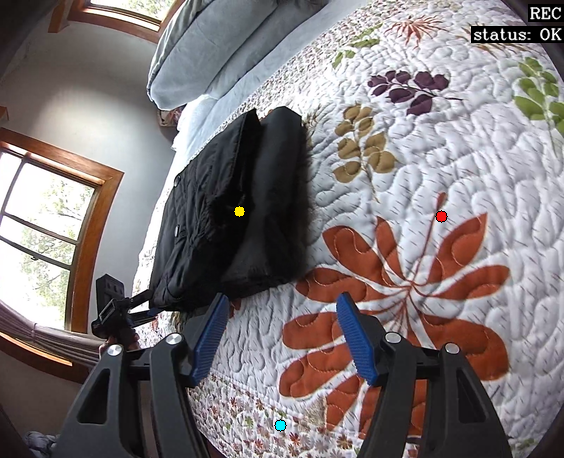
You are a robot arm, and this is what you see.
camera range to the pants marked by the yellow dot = 171 mm
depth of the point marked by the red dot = 103 mm
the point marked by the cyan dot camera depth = 140 mm
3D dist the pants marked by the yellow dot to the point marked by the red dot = 146 mm
